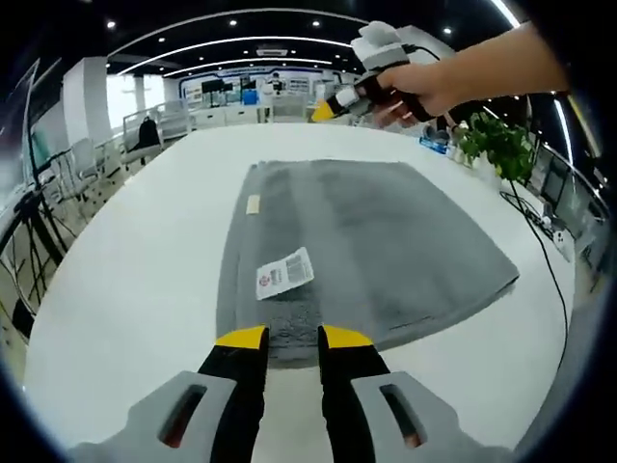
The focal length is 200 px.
1. Pick the farther one: the spot at pixel (446,313) or the spot at pixel (191,201). Tell me briefly.
Farther: the spot at pixel (191,201)
2. nearer the camera? the spot at pixel (156,307) or the spot at pixel (238,72)
Tell me briefly.
It's the spot at pixel (156,307).
3. Could you work out the distance between the spot at pixel (347,149) and the spot at pixel (156,307)? Roughly is fine. Tell me briefly.
About 21 inches apart.
4. From where the camera is, is the spot at pixel (347,149) the more distant one compared to the spot at pixel (339,61)? Answer yes or no.
no
